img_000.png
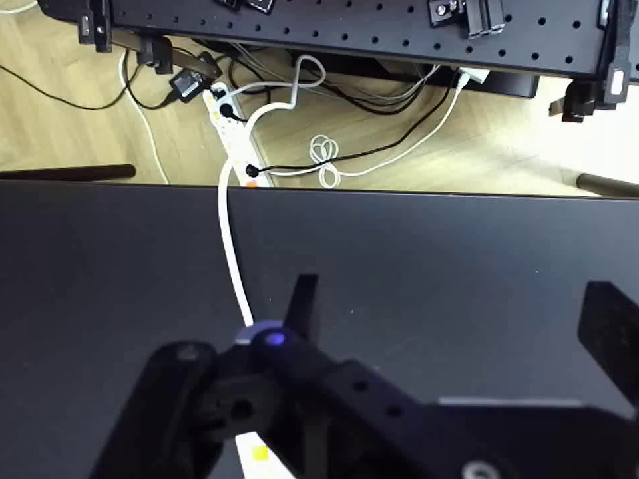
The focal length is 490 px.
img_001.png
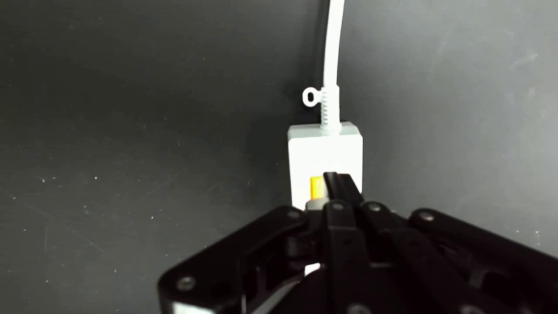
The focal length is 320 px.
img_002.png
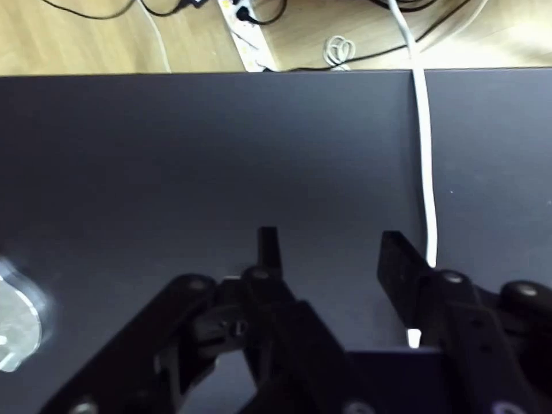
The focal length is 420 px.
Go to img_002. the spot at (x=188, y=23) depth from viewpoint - 49.2 inches
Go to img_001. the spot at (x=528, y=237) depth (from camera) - 11.0 inches
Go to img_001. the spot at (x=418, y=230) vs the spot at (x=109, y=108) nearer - the spot at (x=418, y=230)
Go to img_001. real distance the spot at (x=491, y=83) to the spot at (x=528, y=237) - 5.7 inches
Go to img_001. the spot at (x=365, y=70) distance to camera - 9.2 inches
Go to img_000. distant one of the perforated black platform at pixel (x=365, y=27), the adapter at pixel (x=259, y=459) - the adapter
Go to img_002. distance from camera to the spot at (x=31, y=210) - 22.5 inches
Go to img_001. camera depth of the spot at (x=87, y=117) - 9.9 inches
